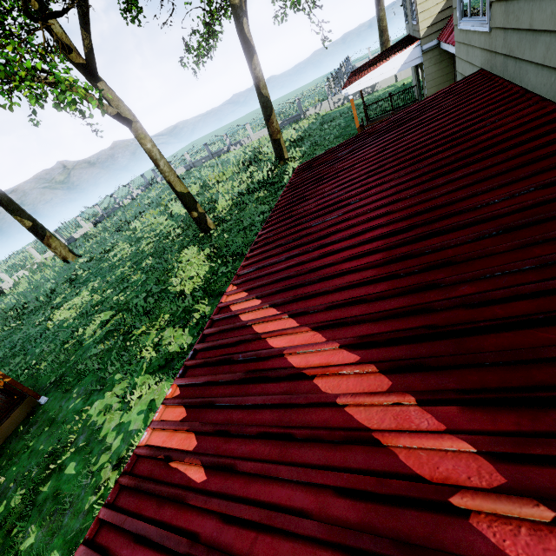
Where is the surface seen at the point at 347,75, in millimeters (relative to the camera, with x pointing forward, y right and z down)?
(41906, 10542, -30578)

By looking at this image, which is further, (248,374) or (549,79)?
(549,79)

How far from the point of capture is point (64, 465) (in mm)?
6574

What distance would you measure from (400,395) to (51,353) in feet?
48.4

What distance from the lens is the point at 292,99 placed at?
56.7 metres

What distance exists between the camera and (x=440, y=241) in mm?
1910

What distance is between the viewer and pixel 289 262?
9.45 ft

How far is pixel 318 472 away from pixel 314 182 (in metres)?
3.95

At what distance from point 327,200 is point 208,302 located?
6903 mm

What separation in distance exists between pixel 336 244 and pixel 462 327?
1435 mm

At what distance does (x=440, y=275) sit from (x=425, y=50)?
1339cm

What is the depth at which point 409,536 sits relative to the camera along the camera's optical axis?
3.10 ft

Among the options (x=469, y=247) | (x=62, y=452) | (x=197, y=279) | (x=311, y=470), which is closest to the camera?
(x=311, y=470)

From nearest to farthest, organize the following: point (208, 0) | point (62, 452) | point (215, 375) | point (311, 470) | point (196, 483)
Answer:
point (311, 470)
point (196, 483)
point (215, 375)
point (62, 452)
point (208, 0)

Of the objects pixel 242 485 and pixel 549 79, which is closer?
pixel 242 485

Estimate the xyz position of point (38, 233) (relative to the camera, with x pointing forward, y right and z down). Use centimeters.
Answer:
(2130, -1834, -343)

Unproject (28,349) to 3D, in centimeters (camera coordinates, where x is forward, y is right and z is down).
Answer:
(1310, -1177, 338)

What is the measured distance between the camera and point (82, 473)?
19.6ft

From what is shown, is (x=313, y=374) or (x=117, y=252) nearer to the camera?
(x=313, y=374)

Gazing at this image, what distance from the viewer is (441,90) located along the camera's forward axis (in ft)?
14.4

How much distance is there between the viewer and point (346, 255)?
2.41 m

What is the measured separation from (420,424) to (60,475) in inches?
338

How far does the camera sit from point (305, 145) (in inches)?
788
